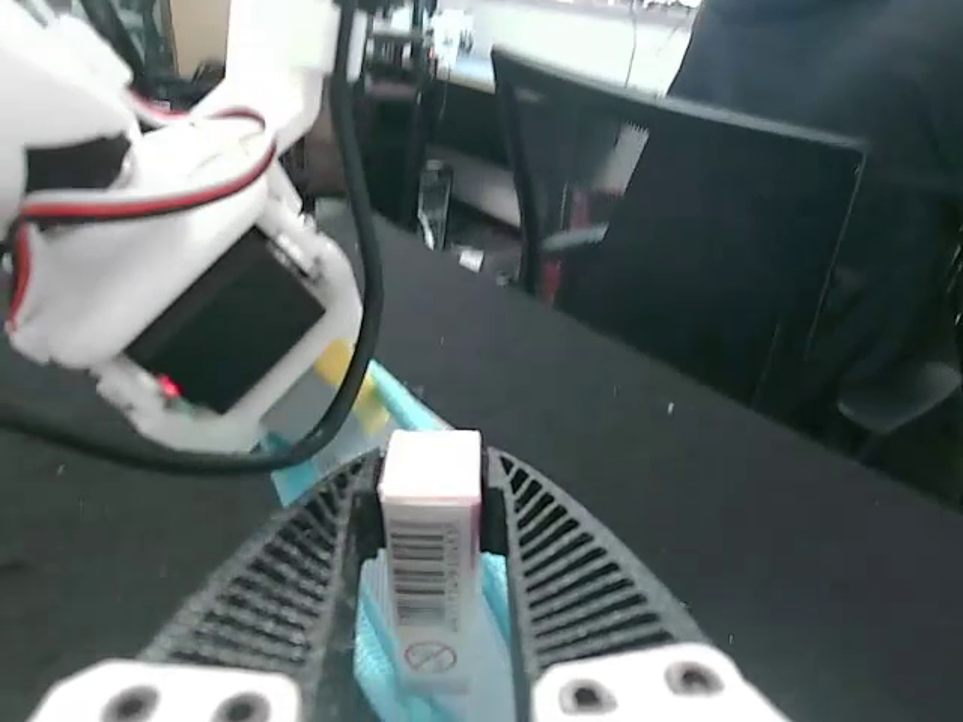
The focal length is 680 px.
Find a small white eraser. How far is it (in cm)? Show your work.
Position in the image: (428, 540)
Edge pixels: (385, 561), (477, 561)
Span in the image = 477 - 385 = 92 px
Real span ≈ 1.7 cm
Depth = focal length * real span / span in the image = 680 * 1.7 / 92 = 12.6 cm
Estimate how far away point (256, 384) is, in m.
0.16
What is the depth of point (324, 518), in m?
0.11
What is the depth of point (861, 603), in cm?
33.1
